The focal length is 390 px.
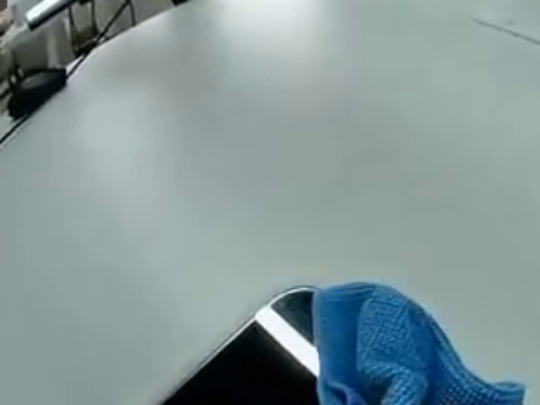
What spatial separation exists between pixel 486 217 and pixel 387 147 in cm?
7.5

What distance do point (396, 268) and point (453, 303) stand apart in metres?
0.030

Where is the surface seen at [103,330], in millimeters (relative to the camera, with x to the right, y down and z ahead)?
(-89, 61, 179)

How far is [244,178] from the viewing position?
229 millimetres

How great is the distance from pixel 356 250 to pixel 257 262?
4.7 centimetres

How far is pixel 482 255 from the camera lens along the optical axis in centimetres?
15.5

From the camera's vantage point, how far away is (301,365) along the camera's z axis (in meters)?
0.139

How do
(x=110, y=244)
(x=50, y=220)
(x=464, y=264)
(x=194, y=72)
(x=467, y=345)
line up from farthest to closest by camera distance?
(x=194, y=72)
(x=50, y=220)
(x=110, y=244)
(x=464, y=264)
(x=467, y=345)

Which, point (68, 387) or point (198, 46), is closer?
point (68, 387)

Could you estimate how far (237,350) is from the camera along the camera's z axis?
0.150 metres

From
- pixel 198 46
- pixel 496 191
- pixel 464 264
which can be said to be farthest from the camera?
pixel 198 46

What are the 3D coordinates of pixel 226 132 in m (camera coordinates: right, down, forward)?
(-0.032, -0.048, 0.269)

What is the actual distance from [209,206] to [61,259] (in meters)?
0.108

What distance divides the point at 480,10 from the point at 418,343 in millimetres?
442

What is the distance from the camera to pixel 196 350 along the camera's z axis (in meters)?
0.158

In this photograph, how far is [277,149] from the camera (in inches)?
9.53

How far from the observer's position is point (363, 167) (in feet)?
0.700

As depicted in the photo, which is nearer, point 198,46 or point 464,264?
point 464,264

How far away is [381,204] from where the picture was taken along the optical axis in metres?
0.191

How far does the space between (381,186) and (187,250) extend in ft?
0.356

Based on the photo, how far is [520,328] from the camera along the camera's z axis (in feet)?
0.414

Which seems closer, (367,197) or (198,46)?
(367,197)

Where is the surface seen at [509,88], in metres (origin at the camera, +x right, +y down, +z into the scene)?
(0.177, -0.093, 0.247)
